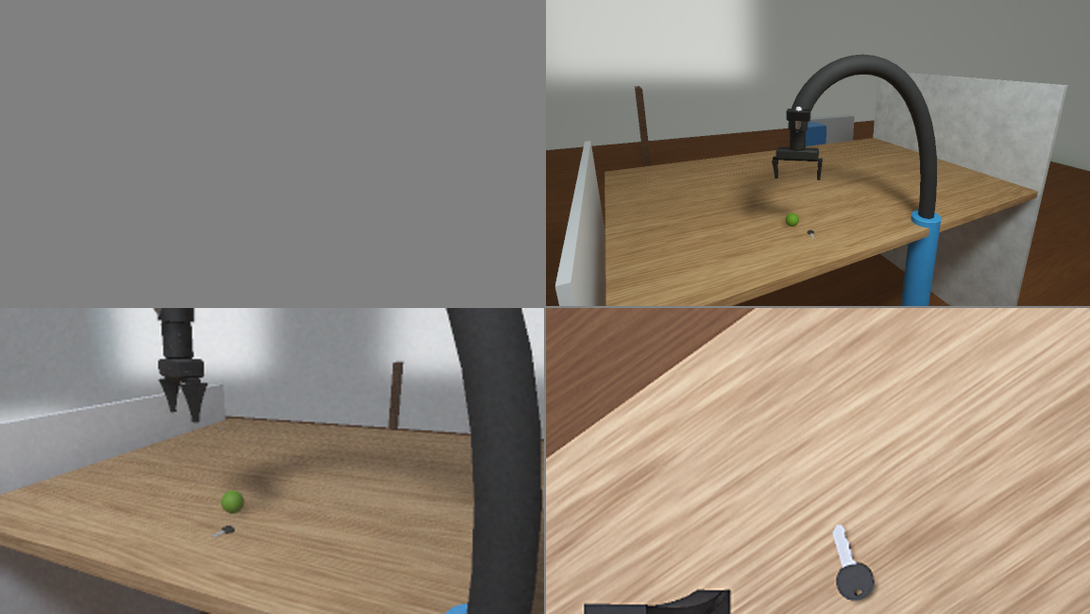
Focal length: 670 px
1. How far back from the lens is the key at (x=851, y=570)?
Around 35.1 centimeters.
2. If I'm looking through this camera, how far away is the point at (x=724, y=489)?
Around 36.0 centimeters.
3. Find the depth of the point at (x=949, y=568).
Around 34.8 centimeters.
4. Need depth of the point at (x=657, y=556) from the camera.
Around 36.8 centimeters.
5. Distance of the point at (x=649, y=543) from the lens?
Around 36.8 centimeters.
